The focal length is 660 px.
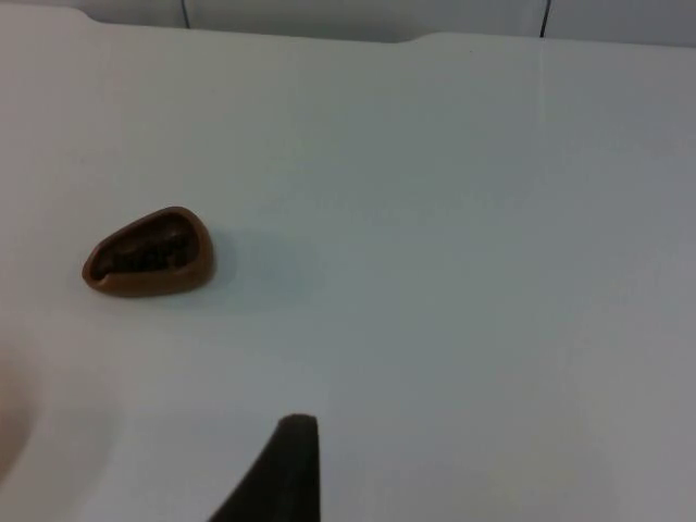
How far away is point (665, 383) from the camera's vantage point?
43.8 centimetres

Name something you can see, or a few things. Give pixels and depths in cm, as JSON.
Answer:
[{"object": "cup", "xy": [149, 257], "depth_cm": 50.6}]

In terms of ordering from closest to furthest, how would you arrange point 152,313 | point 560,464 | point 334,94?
point 560,464
point 152,313
point 334,94

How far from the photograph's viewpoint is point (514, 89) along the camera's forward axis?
2.138ft

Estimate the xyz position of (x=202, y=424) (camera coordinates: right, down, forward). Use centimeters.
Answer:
(-9.2, 9.3, 42.7)

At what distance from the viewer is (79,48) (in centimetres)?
71.6

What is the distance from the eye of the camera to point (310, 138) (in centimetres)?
61.1

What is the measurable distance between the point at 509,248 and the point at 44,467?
0.359m

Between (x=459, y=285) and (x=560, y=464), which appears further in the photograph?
(x=459, y=285)

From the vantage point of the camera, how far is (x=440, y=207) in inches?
21.66

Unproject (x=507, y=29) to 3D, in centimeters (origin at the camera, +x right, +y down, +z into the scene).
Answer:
(17.0, -26.6, 71.0)

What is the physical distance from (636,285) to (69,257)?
1.419 ft

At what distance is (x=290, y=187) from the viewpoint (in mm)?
570

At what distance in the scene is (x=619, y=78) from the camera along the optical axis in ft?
2.160

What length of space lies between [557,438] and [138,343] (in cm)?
28.8

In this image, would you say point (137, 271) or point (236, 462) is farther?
point (137, 271)

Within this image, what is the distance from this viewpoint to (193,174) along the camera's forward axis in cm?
58.3

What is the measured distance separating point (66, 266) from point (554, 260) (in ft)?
1.231
